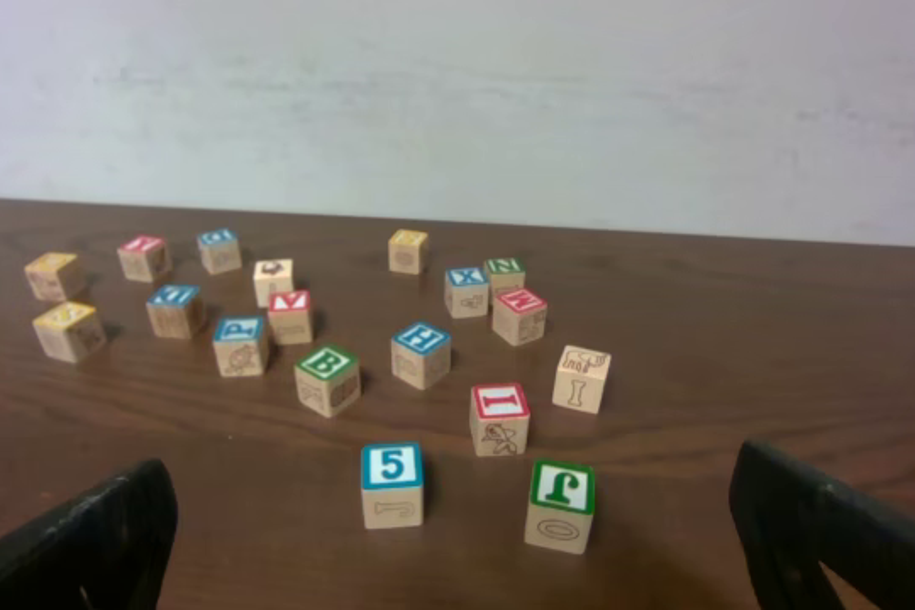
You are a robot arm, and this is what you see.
### To drag a selection box from the center of the blue-faced cube at (x=239, y=344) to the center of the block at (x=390, y=476) in top-origin pixel coordinates, would the y displacement be positive or negative?
Positive

### If you push the blue-faced cube at (x=239, y=344) sideways from its left side, as seen from the camera, does it move toward the gripper or away from the gripper?
Toward the gripper

### Which way should a virtual pan shift the view, right or left, so that the blue-faced cube at (x=239, y=344) drifts toward the centre?
Left

